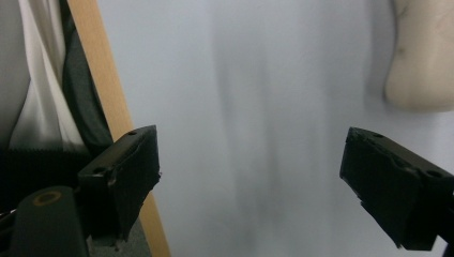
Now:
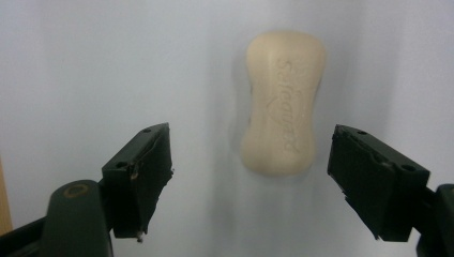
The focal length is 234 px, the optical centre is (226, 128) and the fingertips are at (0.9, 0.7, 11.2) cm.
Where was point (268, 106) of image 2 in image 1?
[436, 26]
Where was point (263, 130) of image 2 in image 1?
[429, 56]
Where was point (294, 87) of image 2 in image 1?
out of view
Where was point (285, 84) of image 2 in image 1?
out of view
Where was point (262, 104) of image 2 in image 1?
[425, 25]
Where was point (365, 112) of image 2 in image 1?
out of view
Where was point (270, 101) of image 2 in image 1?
[441, 17]
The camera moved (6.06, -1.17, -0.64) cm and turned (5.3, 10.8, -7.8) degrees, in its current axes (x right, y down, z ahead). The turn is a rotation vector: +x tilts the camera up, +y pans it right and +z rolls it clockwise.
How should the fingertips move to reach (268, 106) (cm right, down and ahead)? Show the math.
In image 1: (436, 26)
Lens distortion: small
Corrected for the turn = (436, 26) rotated by (-5.3, -10.8, 7.8) degrees = (371, 84)
Shift in x = 371 − 268 = 103 px
Pixels from centre = 371 − 226 = 145 px
Depth = (focal length × move right − pixels from centre × move ahead) / shift = (234 × 6.06 − 145 × (-0.64)) / 103 = (1418.04 − (-92.8)) / 103 = 1510.84 / 103 = 14.7 cm
Right of the camera = (x − centre x) × depth / focal length = (268 − 226) × 14.7 / 234 = 2.6 cm
Down from the camera = (y − centre y) × depth / focal length = (106 − 128) × 14.7 / 234 = -1.4 cm
From the fingertips = (right, down, depth) − fingertips = (2.6, -1.4, 14.7) − (0.9, 0.7, 11.2) = (1.7, -2.1, 3.5) cm
Between the fingers? no
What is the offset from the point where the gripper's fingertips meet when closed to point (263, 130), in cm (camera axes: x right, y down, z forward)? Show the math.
In image 1: (429, 56)
Lens distortion: small
Corrected for the turn = (429, 56) rotated by (-5.3, -10.8, 7.8) degrees = (364, 108)
Shift in x = 364 − 263 = 101 px
Pixels from centre = 364 − 226 = 138 px
Depth = (focal length × move right − pixels from centre × move ahead) / shift = (234 × 6.06 − 138 × (-0.64)) / 101 = (1418.04 − (-88.32)) / 101 = 1506.36 / 101 = 14.9 cm
Right of the camera = (x − centre x) × depth / focal length = (263 − 226) × 14.9 / 234 = 2.4 cm
Down from the camera = (y − centre y) × depth / focal length = (130 − 128) × 14.9 / 234 = 0.1 cm
From the fingertips = (right, down, depth) − fingertips = (2.4, 0.1, 14.9) − (0.9, 0.7, 11.2) = (1.5, -0.6, 3.7) cm
Between the fingers? no
